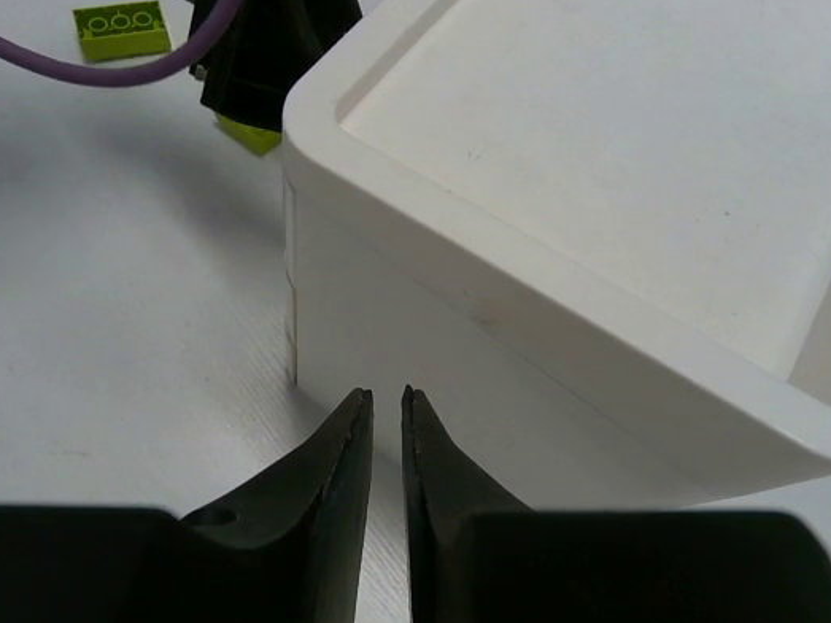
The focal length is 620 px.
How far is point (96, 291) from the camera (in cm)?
41.1
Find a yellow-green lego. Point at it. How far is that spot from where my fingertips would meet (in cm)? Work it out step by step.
Where the fingertips would meet: at (387, 404), depth ~ 14.9 cm
Yellow-green lego: at (124, 30), depth ~ 47.1 cm
Ahead = object depth - fingertip depth = 47.1 - 14.9 = 32.2 cm
Right of the fingertips ~ -21.5 cm
Down from the fingertips ~ -24.9 cm
Distance = sqrt(ahead**2 + right**2 + down**2) = sqrt(32.2**2 + (-21.5)**2 + (-24.9)**2) = 46.0 cm
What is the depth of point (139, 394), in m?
0.392
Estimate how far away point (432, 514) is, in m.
0.077
